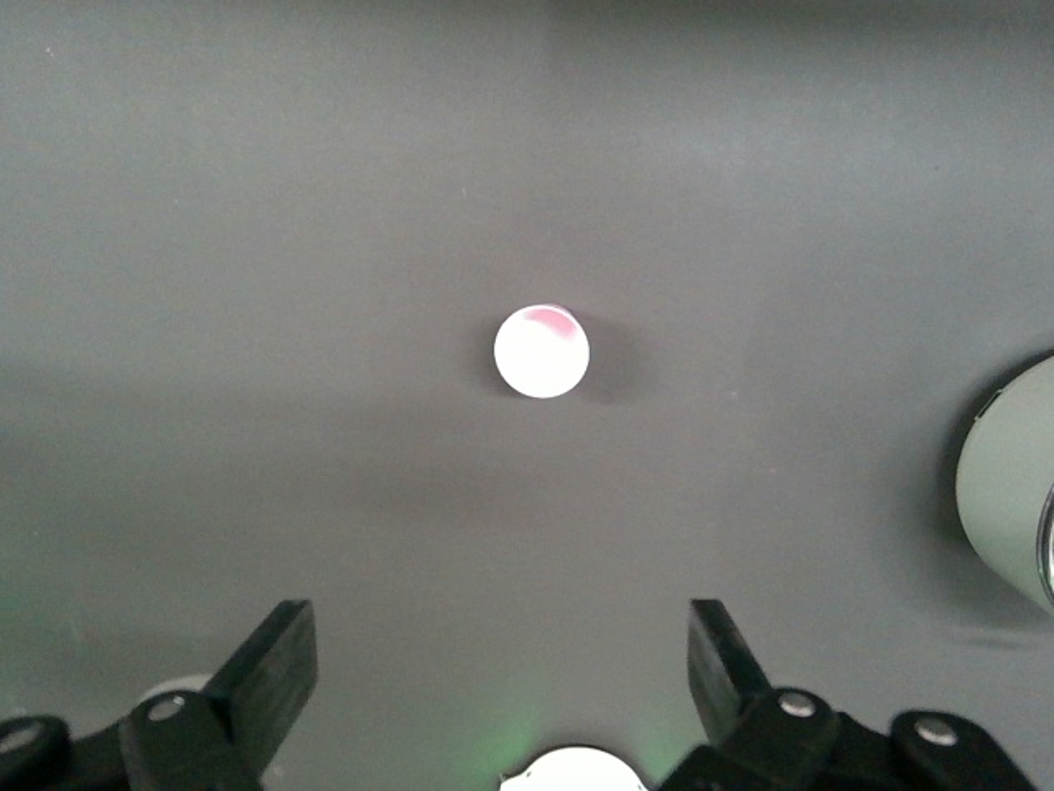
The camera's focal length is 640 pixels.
Input: how wide the pink cup at x=540, y=351 is (centimetres)? Digits only.
Output: 8.4
Input: Estimate how far the pink cup at x=540, y=351 lies from the pale green pot at x=1003, y=493 in the physical scene. Answer in centimetres. Digits only.
Output: 39.5
